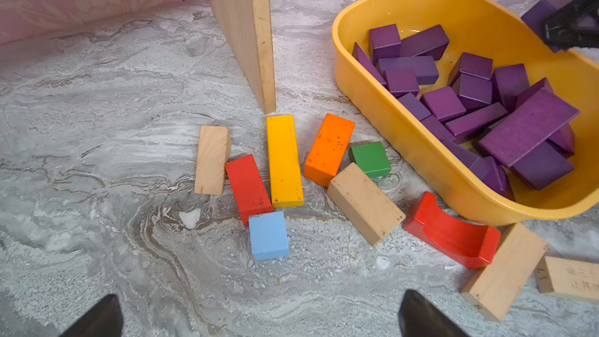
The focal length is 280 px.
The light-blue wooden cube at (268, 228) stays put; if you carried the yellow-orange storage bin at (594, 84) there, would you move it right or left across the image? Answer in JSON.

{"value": "left"}

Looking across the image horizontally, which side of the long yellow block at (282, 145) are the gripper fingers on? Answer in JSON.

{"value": "left"}

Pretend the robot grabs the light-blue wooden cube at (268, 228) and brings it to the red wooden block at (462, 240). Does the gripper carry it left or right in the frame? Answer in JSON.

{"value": "right"}

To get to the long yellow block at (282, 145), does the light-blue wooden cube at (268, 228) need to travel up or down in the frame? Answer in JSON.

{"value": "up"}

